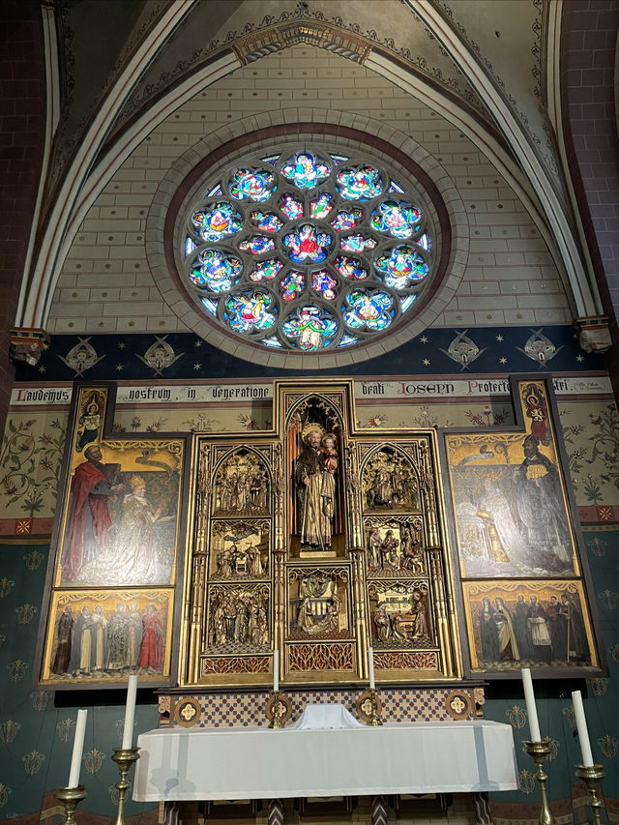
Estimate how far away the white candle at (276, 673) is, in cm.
577.3
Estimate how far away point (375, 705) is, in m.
5.762
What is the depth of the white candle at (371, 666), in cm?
588.5
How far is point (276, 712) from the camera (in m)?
5.672
